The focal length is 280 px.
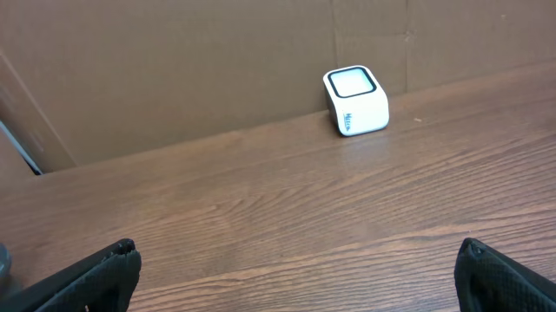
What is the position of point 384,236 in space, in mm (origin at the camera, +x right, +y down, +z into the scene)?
(112, 85, 301)

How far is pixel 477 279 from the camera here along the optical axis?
0.272 ft

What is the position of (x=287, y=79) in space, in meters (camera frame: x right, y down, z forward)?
(0.017, -0.165, 0.598)

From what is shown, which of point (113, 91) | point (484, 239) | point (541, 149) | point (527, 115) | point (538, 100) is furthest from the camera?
point (113, 91)

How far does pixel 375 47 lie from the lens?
0.574 metres

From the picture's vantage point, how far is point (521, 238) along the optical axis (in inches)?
10.48

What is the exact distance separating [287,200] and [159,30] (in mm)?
421

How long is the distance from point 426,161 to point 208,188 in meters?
0.329

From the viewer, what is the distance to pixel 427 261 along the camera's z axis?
0.266 meters

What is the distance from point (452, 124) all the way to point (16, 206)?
2.630ft

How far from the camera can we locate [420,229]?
11.79 inches

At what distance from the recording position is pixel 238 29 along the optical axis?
0.546 m

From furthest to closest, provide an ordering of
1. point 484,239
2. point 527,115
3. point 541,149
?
point 527,115 > point 541,149 > point 484,239

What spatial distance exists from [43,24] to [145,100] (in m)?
0.220

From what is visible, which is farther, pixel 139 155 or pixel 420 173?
pixel 139 155

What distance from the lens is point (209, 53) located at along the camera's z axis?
567 mm

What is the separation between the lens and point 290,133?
0.557 meters

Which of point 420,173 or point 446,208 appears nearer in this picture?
point 446,208

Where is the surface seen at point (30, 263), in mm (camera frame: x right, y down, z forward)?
(-337, 144, 378)

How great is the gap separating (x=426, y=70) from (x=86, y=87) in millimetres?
729

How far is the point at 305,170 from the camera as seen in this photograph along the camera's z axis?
0.438 metres

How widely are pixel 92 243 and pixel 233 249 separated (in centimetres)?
21.4
